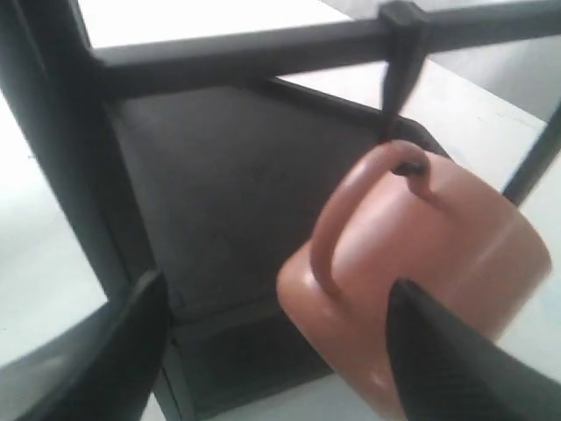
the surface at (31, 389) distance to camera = 6.0 cm
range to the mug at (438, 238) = 16.6 cm
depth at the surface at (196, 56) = 11.3 cm
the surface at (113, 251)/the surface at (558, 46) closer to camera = the surface at (113, 251)
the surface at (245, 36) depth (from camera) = 12.0 cm
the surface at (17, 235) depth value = 46.7 cm
